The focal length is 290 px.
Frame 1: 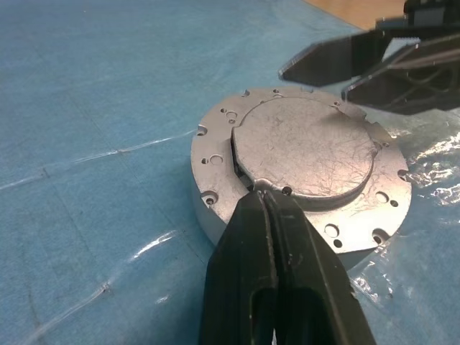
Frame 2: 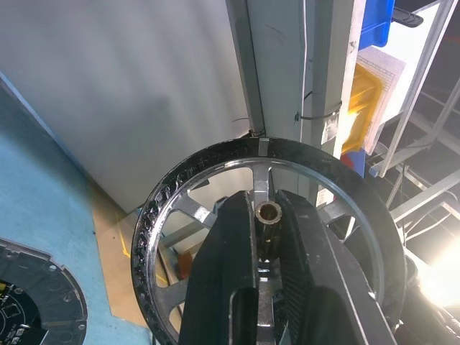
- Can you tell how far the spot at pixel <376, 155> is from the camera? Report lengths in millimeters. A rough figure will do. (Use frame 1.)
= 123
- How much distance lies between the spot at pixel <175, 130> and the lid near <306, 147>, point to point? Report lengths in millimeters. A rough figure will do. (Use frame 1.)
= 85
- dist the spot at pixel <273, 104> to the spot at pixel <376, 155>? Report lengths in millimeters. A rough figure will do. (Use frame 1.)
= 52
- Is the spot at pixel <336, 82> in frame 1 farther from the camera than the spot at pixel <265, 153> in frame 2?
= Yes.
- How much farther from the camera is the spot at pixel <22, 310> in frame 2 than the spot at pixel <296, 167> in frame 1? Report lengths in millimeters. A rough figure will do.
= 26
